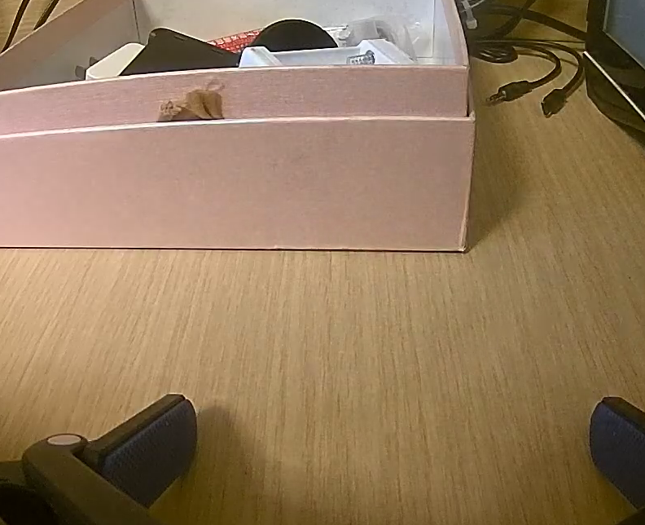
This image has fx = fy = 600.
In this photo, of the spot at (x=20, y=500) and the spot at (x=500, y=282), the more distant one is the spot at (x=500, y=282).
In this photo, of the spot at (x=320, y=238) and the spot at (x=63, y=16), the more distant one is the spot at (x=63, y=16).
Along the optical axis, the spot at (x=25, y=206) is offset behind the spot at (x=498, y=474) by 3.0 inches.
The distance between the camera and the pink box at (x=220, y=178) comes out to 8.0 inches.
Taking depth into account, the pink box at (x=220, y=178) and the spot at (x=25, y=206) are 3.4 inches apart.
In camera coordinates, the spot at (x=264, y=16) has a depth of 14.0 inches.
